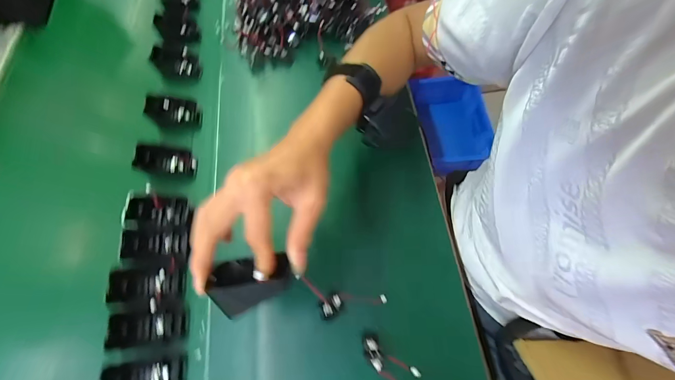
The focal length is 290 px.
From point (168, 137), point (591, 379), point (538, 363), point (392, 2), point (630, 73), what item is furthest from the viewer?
point (392, 2)

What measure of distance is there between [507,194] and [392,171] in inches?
5.56

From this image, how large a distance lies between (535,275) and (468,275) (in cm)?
11.9

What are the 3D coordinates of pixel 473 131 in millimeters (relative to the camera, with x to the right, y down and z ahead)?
(561, -243, 1210)

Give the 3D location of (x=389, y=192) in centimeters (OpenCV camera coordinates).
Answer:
(7.3, 0.4, 41.2)

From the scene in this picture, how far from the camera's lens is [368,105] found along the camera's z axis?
0.326m

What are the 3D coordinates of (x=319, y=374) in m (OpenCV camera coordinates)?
(-0.021, 0.214, 0.341)

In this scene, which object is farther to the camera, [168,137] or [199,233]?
[168,137]

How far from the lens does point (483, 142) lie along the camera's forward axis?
1222mm

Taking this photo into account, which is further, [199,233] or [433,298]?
[433,298]

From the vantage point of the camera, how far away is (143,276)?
1.153ft

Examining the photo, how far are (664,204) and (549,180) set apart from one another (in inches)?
3.33

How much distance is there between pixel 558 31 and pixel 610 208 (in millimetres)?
137

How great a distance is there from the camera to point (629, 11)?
17.3 cm

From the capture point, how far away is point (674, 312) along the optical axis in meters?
0.224

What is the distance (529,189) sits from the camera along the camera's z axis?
29.7 cm

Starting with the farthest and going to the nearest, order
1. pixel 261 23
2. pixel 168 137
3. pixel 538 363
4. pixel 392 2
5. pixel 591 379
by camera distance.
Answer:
pixel 392 2 > pixel 261 23 > pixel 168 137 > pixel 538 363 > pixel 591 379

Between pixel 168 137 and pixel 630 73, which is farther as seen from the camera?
pixel 168 137

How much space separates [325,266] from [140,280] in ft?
0.732

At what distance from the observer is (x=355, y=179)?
0.406 m

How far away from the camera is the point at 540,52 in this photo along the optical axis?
0.221 m

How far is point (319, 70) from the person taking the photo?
0.483 metres

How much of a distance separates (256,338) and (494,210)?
32.4 centimetres
